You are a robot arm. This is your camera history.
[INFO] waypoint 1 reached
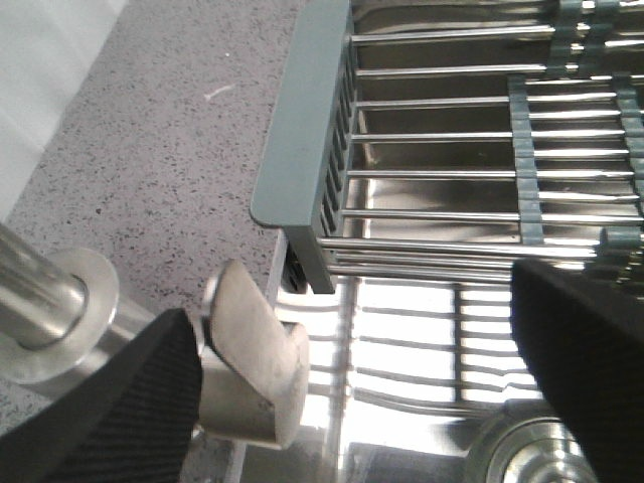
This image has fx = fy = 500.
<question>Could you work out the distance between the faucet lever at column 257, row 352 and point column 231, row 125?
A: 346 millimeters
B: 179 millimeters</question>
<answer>B</answer>
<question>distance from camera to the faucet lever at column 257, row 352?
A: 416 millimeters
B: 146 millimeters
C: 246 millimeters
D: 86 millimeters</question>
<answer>B</answer>
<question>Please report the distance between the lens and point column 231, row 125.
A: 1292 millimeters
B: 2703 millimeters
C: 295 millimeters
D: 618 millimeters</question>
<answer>C</answer>
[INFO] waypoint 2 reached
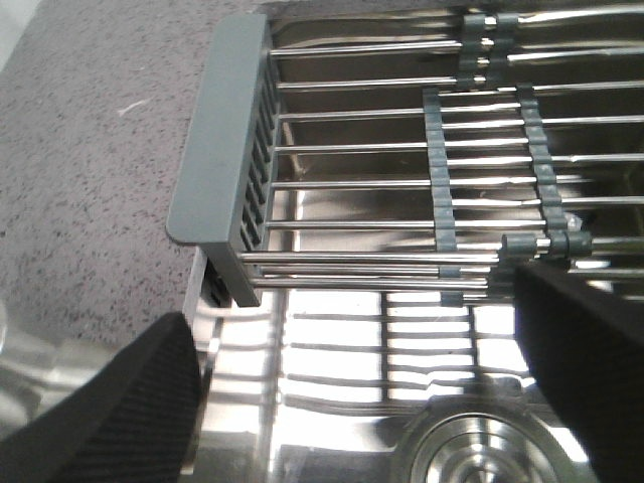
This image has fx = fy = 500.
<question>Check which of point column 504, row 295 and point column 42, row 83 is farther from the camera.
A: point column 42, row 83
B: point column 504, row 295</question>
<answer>A</answer>
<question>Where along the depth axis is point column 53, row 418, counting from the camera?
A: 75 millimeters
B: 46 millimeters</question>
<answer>A</answer>
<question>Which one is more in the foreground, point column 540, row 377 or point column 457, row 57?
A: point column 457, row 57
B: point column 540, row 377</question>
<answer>B</answer>
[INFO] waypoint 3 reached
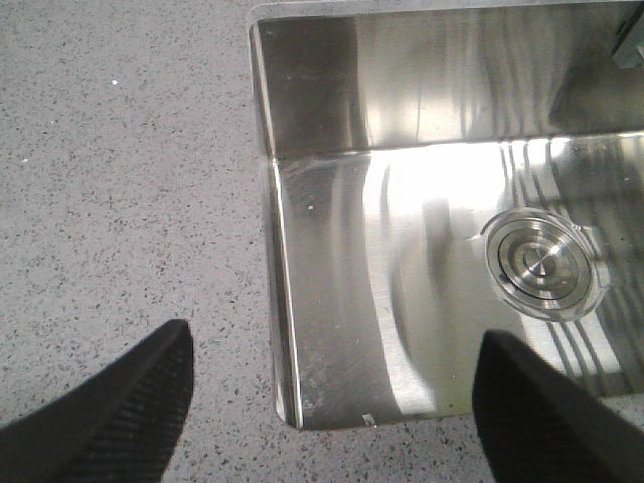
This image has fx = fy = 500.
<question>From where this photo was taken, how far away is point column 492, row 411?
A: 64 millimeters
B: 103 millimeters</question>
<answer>B</answer>
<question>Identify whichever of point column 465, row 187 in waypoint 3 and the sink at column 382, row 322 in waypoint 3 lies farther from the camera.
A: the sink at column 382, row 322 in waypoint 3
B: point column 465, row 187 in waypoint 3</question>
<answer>B</answer>
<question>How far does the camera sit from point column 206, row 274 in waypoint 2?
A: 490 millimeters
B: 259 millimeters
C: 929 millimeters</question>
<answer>B</answer>
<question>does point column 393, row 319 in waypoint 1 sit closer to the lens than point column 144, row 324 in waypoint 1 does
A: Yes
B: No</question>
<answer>B</answer>
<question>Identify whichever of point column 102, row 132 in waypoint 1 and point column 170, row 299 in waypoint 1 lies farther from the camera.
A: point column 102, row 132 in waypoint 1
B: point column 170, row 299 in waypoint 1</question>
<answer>A</answer>
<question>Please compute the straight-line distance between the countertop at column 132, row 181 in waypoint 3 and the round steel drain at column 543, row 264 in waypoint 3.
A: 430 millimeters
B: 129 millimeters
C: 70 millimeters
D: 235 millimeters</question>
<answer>A</answer>
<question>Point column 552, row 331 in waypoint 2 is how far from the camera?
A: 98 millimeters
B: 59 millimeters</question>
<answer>A</answer>
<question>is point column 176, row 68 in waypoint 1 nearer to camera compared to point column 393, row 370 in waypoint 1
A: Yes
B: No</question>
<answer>A</answer>
